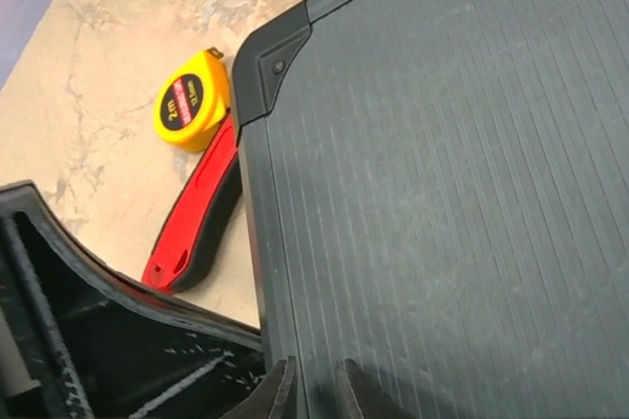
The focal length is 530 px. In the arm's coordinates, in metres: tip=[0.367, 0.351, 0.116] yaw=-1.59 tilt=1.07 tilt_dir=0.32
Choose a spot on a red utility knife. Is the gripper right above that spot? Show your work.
Red utility knife: pixel (183, 257)
Going straight down, the gripper lands at: (335, 366)
Gap right in the image ≈ -0.153 m
Gap up in the image ≈ 0.064 m
Image right, in the arm's axes = (cos(yaw), sin(yaw)) = (cos(-1.59), sin(-1.59)) = (-0.019, -1.000)
Image up, in the arm's axes = (-sin(yaw), cos(yaw)) = (1.000, -0.019)
Move = gap right · image right + gap up · image up = -0.153 · (-0.019, -1.000) + 0.064 · (1.000, -0.019) = (0.067, 0.152) m
Goal = tip + move = (0.367, 0.351) + (0.067, 0.152) = (0.434, 0.503) m
Distance to move = √(0.067² + 0.152²) = 0.166 m
Lined up (within 0.02 m)? 0.166 ≥ 0.02, so no
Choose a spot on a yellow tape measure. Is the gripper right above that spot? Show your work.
Yellow tape measure: pixel (194, 99)
Going straight down, the gripper lands at: (335, 366)
Gap right in the image ≈ -0.151 m
Gap up in the image ≈ 0.167 m
Image right, in the arm's axes = (cos(yaw), sin(yaw)) = (cos(-1.59), sin(-1.59)) = (-0.019, -1.000)
Image up, in the arm's axes = (-sin(yaw), cos(yaw)) = (1.000, -0.019)
Move = gap right · image right + gap up · image up = -0.151 · (-0.019, -1.000) + 0.167 · (1.000, -0.019) = (0.170, 0.148) m
Goal = tip + move = (0.367, 0.351) + (0.170, 0.148) = (0.537, 0.499) m
Distance to move = √(0.170² + 0.148²) = 0.225 m
Lined up (within 0.02 m)? 0.225 ≥ 0.02, so no
